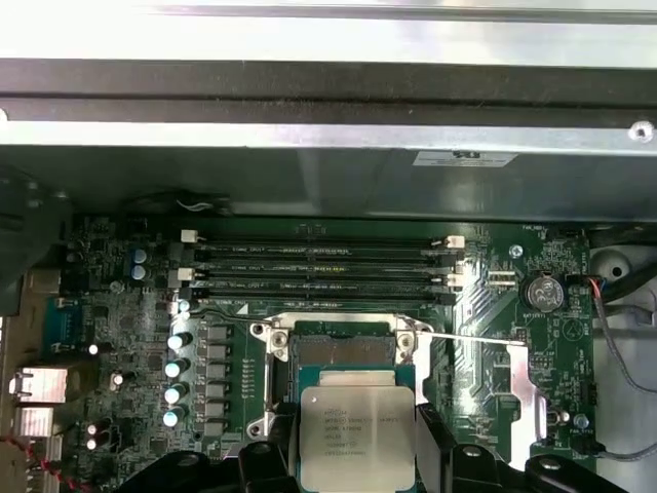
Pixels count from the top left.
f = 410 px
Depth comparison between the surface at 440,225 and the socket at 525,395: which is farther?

surface at 440,225

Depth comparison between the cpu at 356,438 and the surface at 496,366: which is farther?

surface at 496,366

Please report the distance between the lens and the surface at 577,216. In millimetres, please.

221

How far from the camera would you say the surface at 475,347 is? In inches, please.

9.0

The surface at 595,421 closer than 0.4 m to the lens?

yes

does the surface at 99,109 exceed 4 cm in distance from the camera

yes

